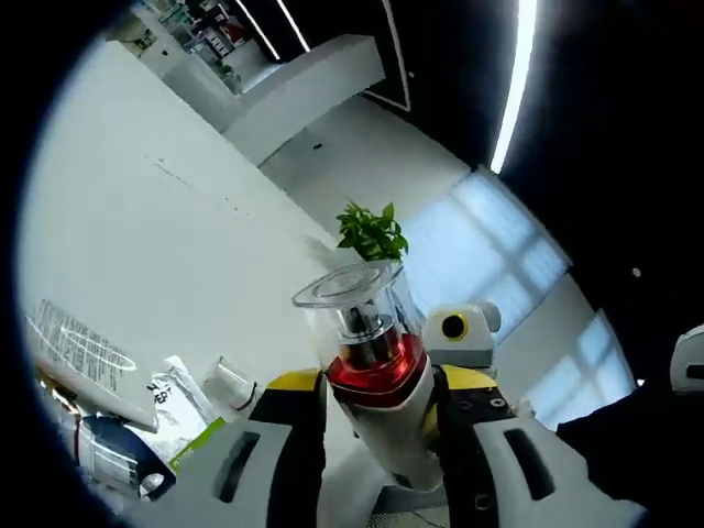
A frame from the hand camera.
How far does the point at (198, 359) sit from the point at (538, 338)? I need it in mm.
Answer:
2482 mm
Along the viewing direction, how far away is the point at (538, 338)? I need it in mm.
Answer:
1802 mm
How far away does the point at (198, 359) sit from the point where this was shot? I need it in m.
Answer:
0.155 m
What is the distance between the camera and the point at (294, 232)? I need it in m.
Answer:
0.804 m
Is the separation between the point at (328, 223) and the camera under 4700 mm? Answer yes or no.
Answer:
yes
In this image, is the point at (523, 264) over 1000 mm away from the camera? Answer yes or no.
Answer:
yes
